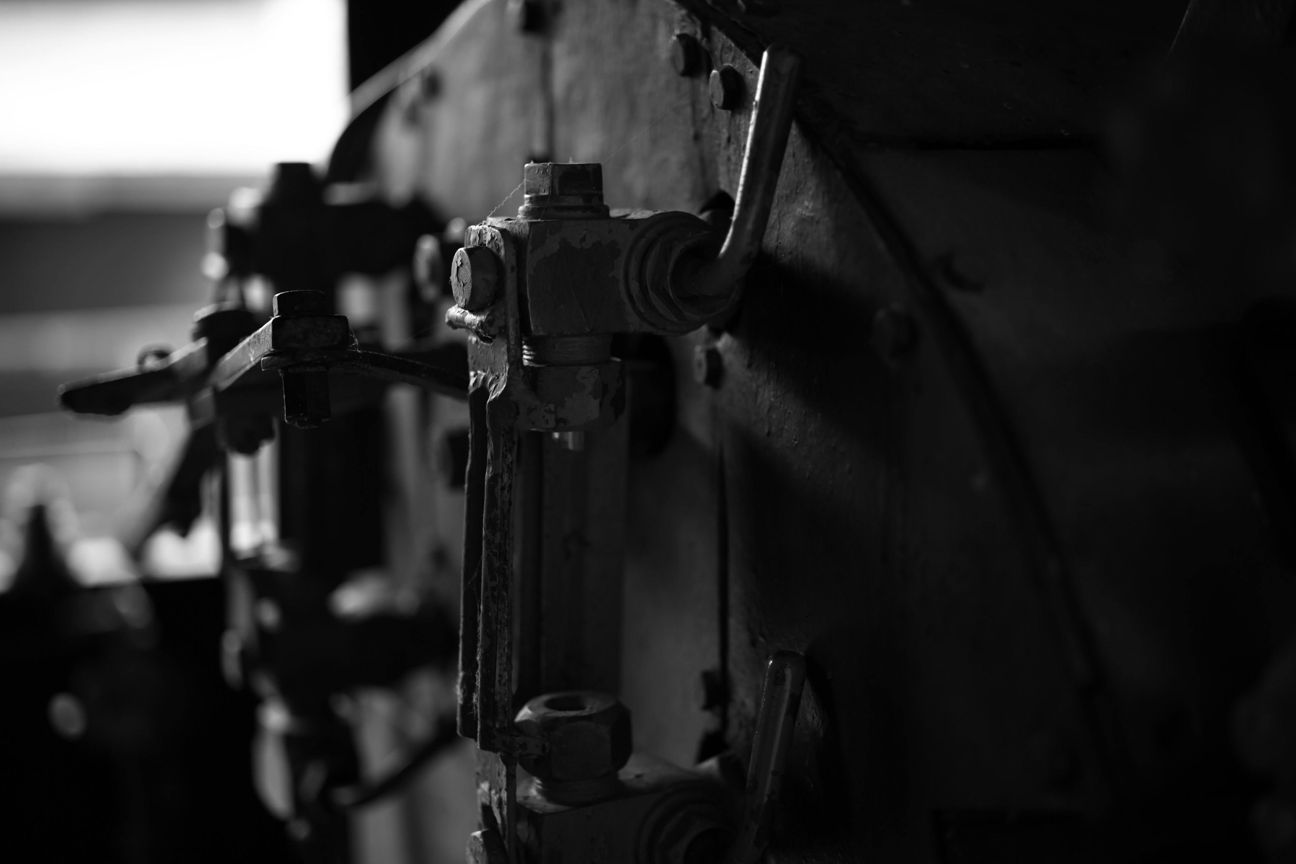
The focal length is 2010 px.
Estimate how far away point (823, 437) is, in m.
0.84
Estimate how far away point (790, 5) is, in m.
0.92
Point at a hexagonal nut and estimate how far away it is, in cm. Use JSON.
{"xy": [575, 735], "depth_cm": 86.4}
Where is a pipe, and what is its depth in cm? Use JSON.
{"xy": [752, 179], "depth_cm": 81.3}
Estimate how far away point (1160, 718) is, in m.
0.74
